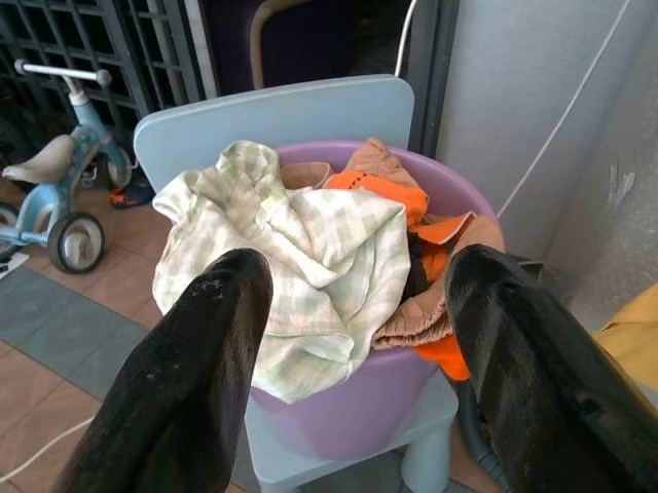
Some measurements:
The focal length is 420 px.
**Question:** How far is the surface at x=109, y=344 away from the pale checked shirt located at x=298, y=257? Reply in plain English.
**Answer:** ~92.3 centimetres

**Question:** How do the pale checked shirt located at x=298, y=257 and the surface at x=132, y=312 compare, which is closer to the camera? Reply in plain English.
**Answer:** That's the pale checked shirt located at x=298, y=257.

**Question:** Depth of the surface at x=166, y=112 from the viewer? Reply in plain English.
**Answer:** It's 51.7 centimetres away.

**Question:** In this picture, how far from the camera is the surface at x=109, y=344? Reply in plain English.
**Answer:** Depth: 105.0 centimetres.

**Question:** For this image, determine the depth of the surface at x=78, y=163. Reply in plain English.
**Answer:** It's 129.1 centimetres away.

